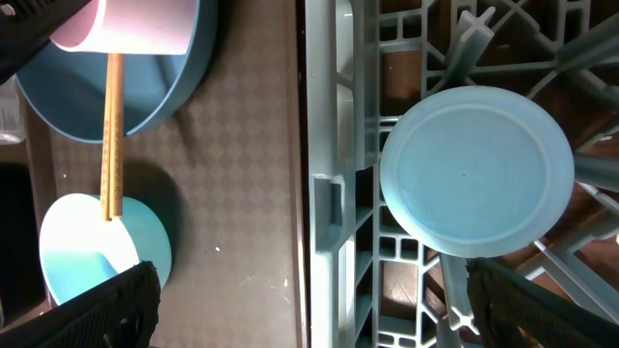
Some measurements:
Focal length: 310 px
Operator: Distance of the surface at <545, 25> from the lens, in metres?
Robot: 0.166 metres
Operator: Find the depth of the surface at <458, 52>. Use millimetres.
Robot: 123 millimetres
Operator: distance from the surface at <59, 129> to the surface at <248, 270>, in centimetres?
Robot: 18.8 centimetres
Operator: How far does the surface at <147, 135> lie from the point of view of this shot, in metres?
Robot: 0.279 metres
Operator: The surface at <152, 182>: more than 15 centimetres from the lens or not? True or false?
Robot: true
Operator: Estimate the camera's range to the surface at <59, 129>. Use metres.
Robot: 0.246 metres
